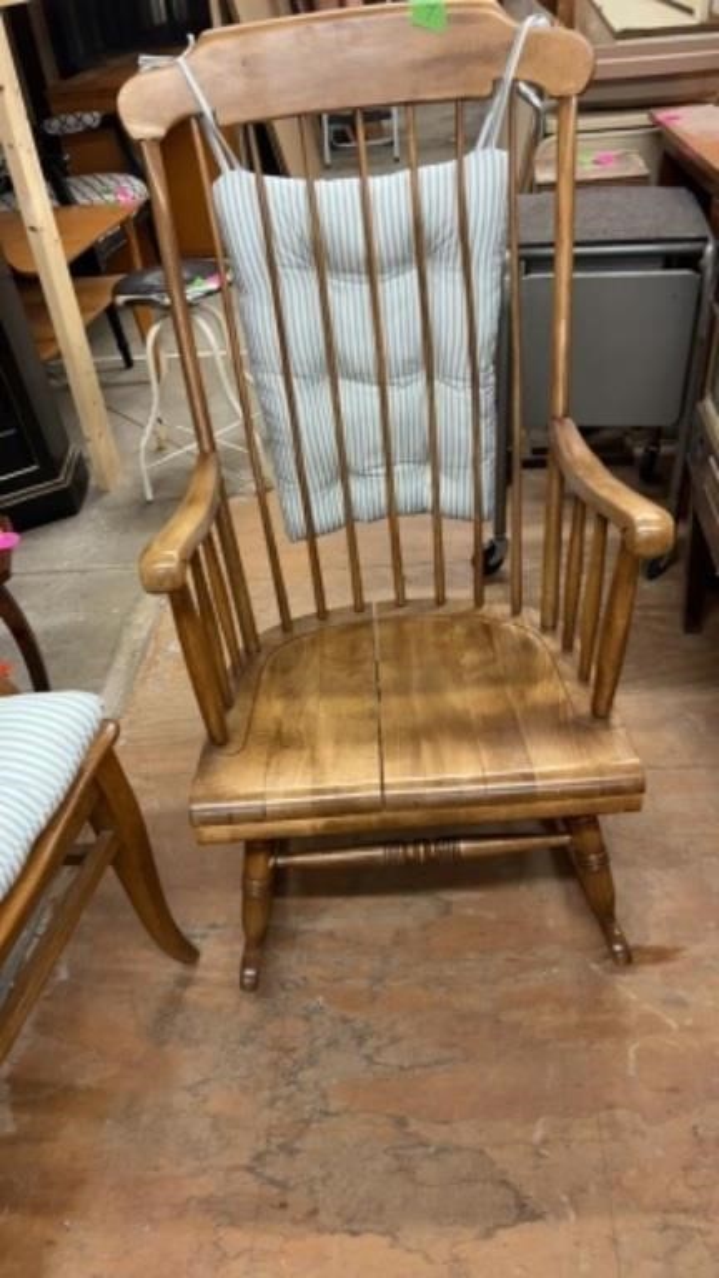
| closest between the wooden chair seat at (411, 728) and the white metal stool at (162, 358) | the wooden chair seat |
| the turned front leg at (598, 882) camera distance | 1.51 metres |
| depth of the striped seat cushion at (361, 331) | 1.51 metres |
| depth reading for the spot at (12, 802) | 1.27 metres |
